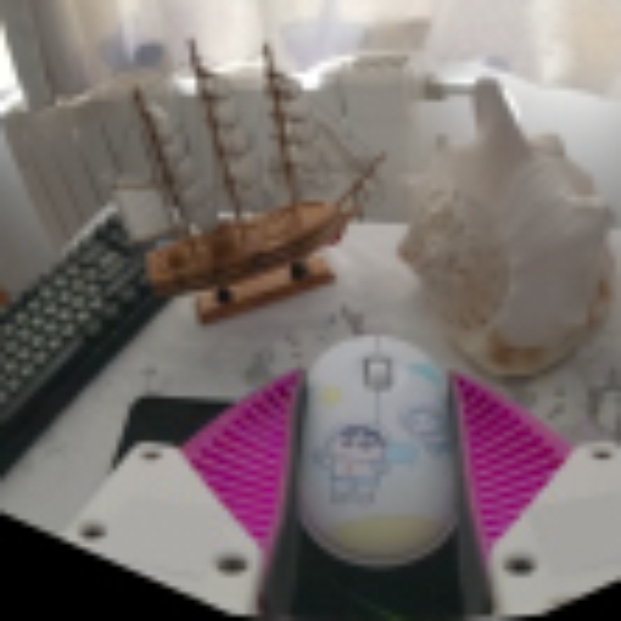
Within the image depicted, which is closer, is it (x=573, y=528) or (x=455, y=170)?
(x=573, y=528)

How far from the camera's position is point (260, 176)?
0.375 metres

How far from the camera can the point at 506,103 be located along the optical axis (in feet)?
0.964

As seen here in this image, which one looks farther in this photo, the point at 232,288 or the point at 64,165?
the point at 64,165

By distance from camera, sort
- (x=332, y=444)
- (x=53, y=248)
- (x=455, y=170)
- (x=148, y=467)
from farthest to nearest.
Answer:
(x=53, y=248) > (x=455, y=170) > (x=332, y=444) > (x=148, y=467)

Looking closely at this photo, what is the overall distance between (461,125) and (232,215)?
1.201ft

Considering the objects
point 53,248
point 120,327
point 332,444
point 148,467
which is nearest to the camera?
point 148,467

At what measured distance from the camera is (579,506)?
0.081 metres

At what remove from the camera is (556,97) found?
0.575 m

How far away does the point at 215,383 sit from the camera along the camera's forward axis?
393mm

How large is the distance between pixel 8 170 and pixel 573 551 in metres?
1.269

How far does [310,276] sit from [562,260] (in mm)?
229

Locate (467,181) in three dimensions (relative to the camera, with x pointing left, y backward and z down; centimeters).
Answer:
(-11.3, -33.3, -9.1)

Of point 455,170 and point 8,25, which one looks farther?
point 8,25

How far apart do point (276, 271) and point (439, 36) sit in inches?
13.75

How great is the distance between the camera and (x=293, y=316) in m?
0.435

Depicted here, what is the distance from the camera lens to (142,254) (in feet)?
1.547

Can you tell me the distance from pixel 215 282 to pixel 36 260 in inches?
40.37

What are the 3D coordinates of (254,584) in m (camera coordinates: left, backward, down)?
(0.011, -0.072, 0.047)

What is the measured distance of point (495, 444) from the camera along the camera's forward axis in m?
0.111

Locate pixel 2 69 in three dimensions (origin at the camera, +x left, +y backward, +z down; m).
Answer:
(0.651, -0.754, -0.421)

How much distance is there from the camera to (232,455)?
0.113 meters

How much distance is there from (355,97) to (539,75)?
237mm
